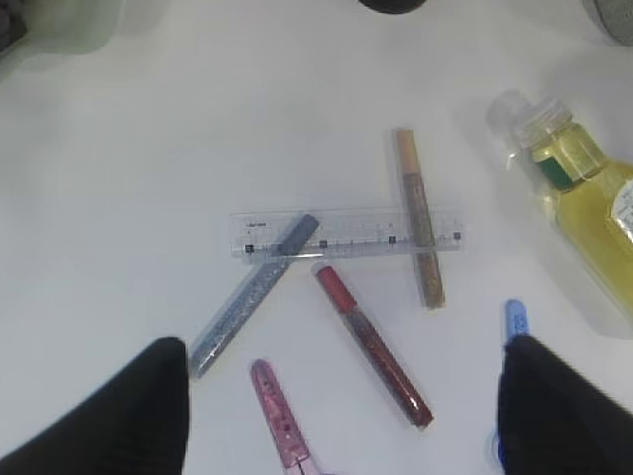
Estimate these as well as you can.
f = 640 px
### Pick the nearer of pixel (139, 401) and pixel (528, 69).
pixel (139, 401)

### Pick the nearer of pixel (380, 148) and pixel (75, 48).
pixel (75, 48)

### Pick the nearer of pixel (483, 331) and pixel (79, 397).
pixel (79, 397)

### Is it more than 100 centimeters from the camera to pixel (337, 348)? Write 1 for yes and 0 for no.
0

